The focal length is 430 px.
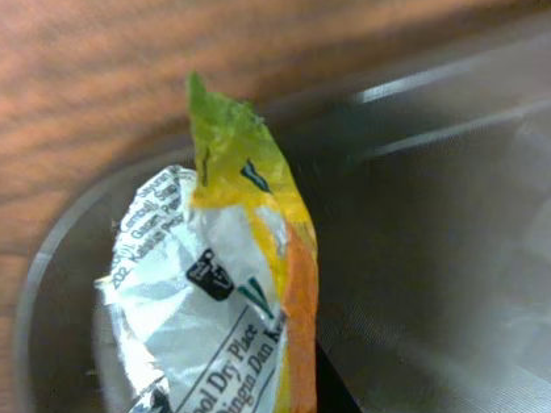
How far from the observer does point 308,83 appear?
11.0 centimetres

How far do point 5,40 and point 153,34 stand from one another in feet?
0.15

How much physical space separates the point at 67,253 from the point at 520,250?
11.3 centimetres

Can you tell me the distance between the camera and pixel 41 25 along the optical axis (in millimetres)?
125

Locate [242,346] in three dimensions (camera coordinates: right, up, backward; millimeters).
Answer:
(-5, -20, -63)

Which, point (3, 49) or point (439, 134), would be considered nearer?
point (439, 134)

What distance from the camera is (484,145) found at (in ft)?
0.33

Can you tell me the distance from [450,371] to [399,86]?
6.8 cm

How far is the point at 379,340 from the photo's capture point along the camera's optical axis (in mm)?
103

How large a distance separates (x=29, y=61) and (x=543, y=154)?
14.1 centimetres

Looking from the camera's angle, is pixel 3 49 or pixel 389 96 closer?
pixel 389 96

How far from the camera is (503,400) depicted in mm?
97

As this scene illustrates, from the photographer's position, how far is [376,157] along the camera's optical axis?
104mm

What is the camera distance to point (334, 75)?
0.357 feet

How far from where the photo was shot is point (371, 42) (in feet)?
0.35

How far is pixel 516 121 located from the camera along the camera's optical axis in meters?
0.10

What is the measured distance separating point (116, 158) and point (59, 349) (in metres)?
0.05

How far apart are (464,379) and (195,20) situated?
0.374 feet

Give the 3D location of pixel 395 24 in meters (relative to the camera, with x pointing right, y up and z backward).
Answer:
(0.030, 0.046, -0.106)

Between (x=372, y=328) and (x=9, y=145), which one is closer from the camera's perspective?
(x=372, y=328)

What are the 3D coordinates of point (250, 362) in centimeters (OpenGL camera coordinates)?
(-0.4, -2.3, -6.2)
